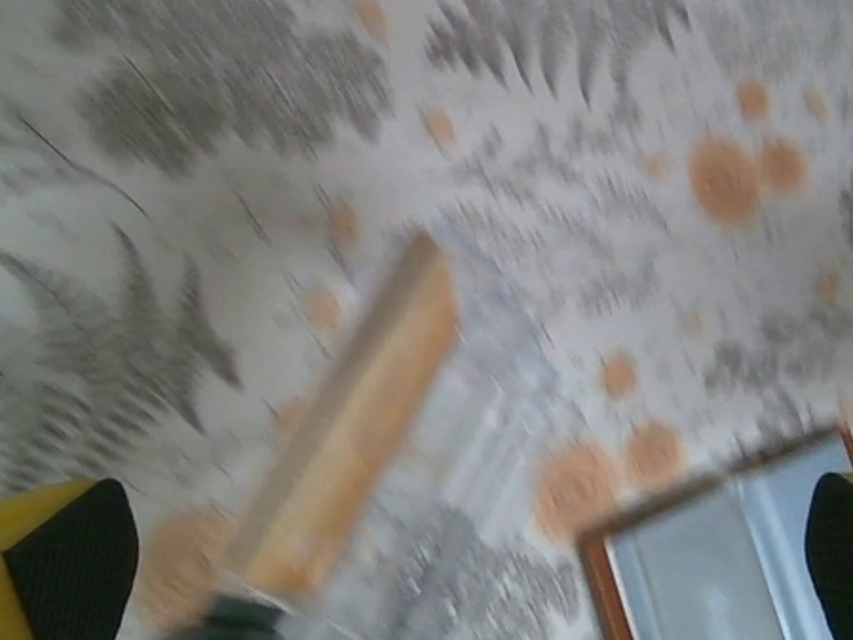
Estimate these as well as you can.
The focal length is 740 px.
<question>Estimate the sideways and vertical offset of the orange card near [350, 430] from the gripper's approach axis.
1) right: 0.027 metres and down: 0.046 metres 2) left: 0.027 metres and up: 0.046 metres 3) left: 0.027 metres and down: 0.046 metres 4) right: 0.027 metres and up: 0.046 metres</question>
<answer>3</answer>
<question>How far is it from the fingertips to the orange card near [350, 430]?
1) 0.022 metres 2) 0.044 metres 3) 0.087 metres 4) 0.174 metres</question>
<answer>3</answer>
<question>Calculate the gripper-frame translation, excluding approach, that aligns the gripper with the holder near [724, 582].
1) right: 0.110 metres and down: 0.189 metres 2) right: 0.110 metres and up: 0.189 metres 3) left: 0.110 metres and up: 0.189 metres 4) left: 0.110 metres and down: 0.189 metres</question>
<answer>1</answer>
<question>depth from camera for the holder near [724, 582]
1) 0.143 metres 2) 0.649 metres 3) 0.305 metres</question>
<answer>3</answer>
